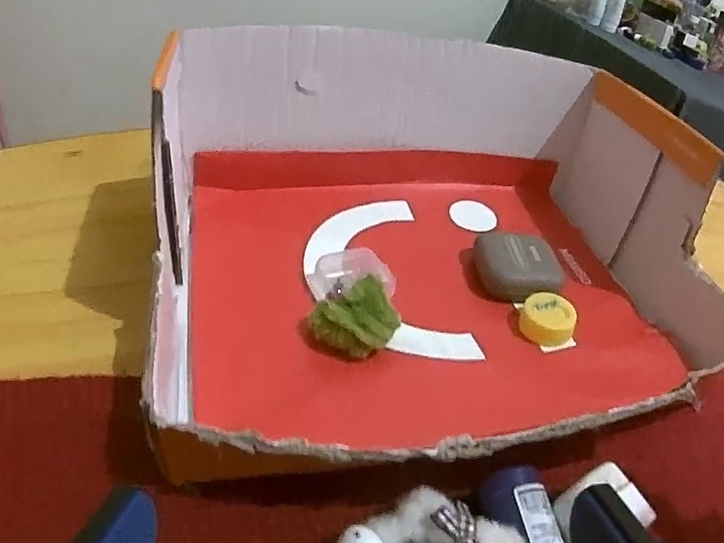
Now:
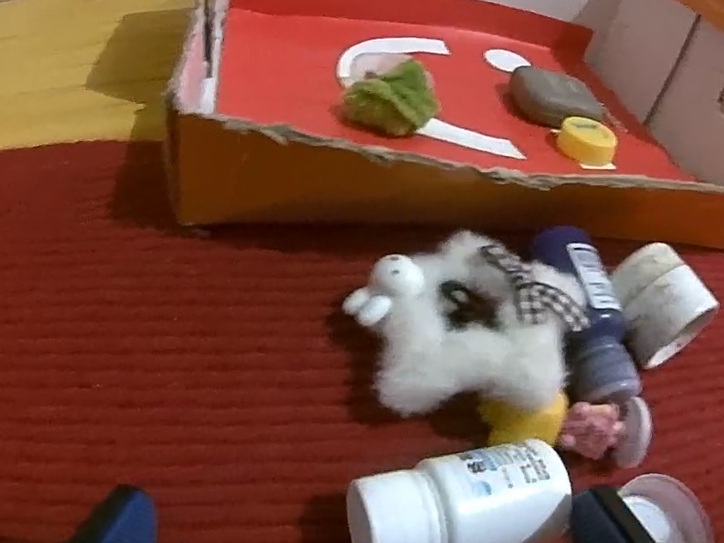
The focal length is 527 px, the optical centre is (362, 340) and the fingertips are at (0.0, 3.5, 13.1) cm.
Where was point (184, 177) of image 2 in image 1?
[169, 459]
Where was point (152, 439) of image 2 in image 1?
out of view
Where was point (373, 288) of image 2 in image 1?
out of view
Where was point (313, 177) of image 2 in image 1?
[281, 464]
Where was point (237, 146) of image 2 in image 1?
[211, 451]
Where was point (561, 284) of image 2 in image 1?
[501, 542]
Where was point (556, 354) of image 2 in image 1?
out of view
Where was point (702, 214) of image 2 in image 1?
[654, 408]
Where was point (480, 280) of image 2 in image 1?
[432, 541]
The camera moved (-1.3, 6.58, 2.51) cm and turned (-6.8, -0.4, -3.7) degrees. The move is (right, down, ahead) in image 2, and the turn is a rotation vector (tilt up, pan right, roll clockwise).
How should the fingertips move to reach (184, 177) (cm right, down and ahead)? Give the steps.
In image 1: (169, 459)
Lens distortion: too large to triangulate
Depth by eye: about 14.9 cm
Right of the camera: about -5.4 cm
Down from the camera: about -5.0 cm
Offset = (right, down, depth) - fingertips = (-5.4, -5.0, 14.9) - (0.0, 3.5, 13.1) = (-5.4, -8.5, 1.8) cm
Is that point where the fingertips would close? no
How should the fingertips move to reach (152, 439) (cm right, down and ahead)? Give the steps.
In image 1: out of view, so can't triangulate
Depth by eye: about 12.5 cm
Right of the camera: about -5.3 cm
Down from the camera: about 2.5 cm
Offset = (right, down, depth) - fingertips = (-5.3, 2.5, 12.5) - (0.0, 3.5, 13.1) = (-5.3, -1.0, -0.6) cm
Is that point where the fingertips would close? no
